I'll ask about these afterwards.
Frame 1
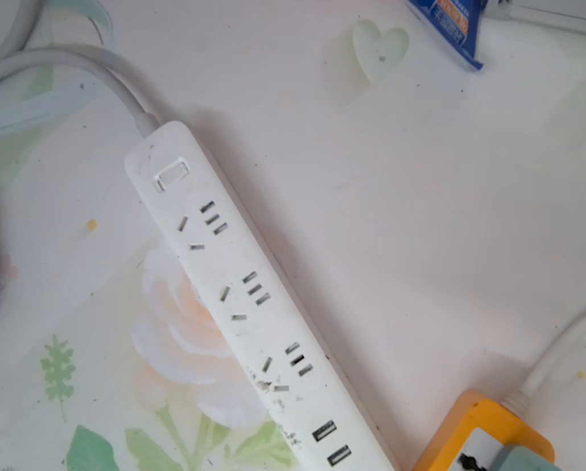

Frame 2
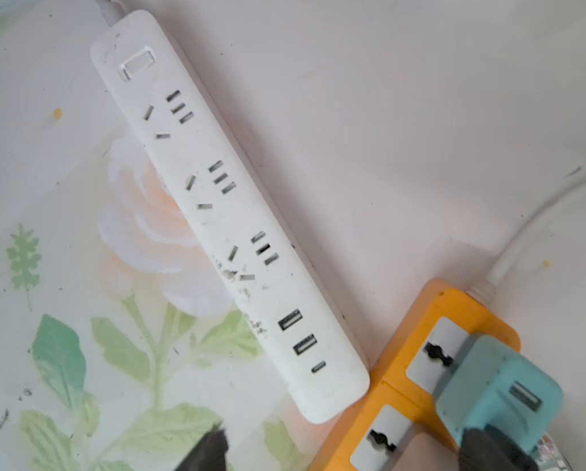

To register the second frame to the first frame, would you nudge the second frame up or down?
Down.
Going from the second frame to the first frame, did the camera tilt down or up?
Up.
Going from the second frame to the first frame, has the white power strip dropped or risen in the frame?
Dropped.
